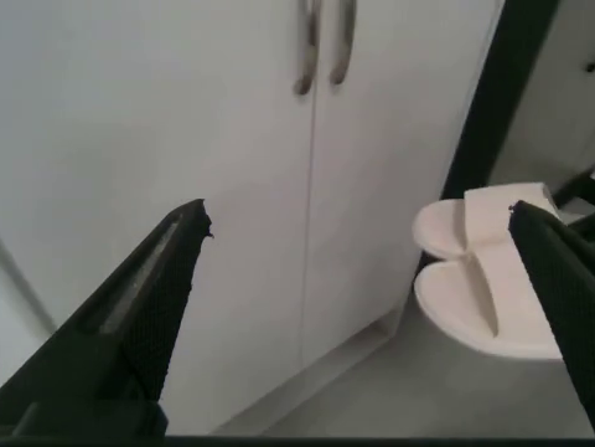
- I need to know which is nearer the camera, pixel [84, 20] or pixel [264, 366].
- pixel [84, 20]
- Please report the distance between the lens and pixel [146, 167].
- 19.8 centimeters
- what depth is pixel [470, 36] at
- 33.6 centimeters
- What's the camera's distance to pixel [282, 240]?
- 29.1 centimeters
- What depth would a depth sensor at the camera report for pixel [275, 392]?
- 45.5 centimeters
